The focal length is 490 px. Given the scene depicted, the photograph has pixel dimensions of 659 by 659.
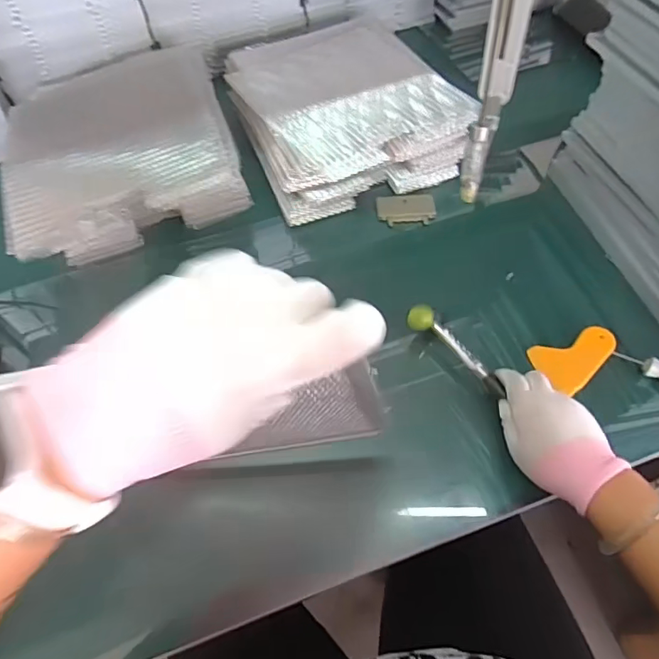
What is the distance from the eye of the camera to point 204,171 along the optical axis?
597 millimetres

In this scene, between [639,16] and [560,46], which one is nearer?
[639,16]

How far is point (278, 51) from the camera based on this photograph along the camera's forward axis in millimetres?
822

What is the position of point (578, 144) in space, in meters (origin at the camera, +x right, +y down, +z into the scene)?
(0.346, -0.258, 0.685)

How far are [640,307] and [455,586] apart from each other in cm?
44.0

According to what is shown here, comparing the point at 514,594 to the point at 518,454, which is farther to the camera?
the point at 514,594

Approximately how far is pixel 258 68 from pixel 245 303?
2.324 ft

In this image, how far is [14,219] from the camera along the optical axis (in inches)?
23.77

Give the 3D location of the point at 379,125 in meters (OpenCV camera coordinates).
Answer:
(0.072, -0.295, 0.710)

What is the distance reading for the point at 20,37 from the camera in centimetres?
77.2

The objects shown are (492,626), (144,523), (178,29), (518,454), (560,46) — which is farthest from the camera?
(560,46)

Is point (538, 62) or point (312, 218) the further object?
point (538, 62)

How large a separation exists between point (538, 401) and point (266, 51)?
707 mm

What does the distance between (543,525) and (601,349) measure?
2.493 feet

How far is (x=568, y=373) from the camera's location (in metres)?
0.59

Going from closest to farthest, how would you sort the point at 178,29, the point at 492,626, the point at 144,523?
1. the point at 492,626
2. the point at 144,523
3. the point at 178,29

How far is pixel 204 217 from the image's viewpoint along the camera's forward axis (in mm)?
745

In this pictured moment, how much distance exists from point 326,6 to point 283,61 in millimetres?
220

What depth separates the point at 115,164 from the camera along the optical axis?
60.9 centimetres

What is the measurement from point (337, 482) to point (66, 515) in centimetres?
54.4

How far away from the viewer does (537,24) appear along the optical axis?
1046mm

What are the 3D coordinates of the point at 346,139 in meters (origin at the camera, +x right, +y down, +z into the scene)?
(0.024, -0.268, 0.692)

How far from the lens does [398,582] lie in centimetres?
67.4
